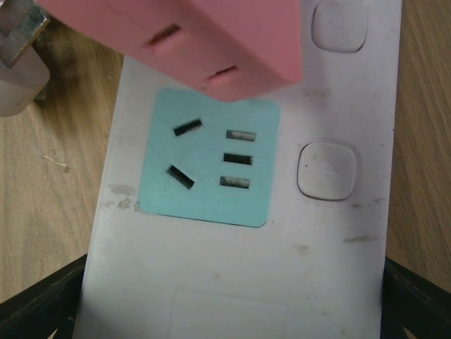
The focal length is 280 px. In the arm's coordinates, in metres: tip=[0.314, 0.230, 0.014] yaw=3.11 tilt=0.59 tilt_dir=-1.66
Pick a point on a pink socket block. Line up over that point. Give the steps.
Pink socket block: pixel (232, 49)
Where the gripper would land: (228, 265)
Offset right in the image ≈ -0.001 m
Offset up in the image ≈ 0.043 m
Image right, in the arm's axes = (cos(yaw), sin(yaw)) = (cos(3.11), sin(3.11)) = (-1.000, 0.032)
Image up, in the arm's axes = (-sin(yaw), cos(yaw)) = (-0.032, -1.000)
Move = offset right × image right + offset up × image up = -0.001 × (-1.000, 0.032) + 0.043 × (-0.032, -1.000) = (0.000, -0.043) m
New position = tip + move = (0.314, 0.230) + (0.000, -0.043) = (0.314, 0.187) m
Length of the move = √(0.000² + (-0.043)²) = 0.043 m
Lined up before moving (within 0.02 m)? 0.043 ≥ 0.02, so no
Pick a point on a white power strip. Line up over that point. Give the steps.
White power strip: pixel (299, 275)
Where the gripper would land: (228, 265)
Offset right in the image ≈ 0.017 m
Offset up in the image ≈ 0.003 m
Image right, in the arm's axes = (cos(yaw), sin(yaw)) = (cos(3.11), sin(3.11)) = (-1.000, 0.032)
Image up, in the arm's axes = (-sin(yaw), cos(yaw)) = (-0.032, -1.000)
Move = offset right × image right + offset up × image up = 0.017 × (-1.000, 0.032) + 0.003 × (-0.032, -1.000) = (-0.017, -0.002) m
New position = tip + move = (0.314, 0.230) + (-0.017, -0.002) = (0.297, 0.228) m
Length of the move = √((-0.017)² + (-0.002)²) = 0.017 m
Lined up before moving (within 0.02 m)? 0.017 < 0.02, so yes
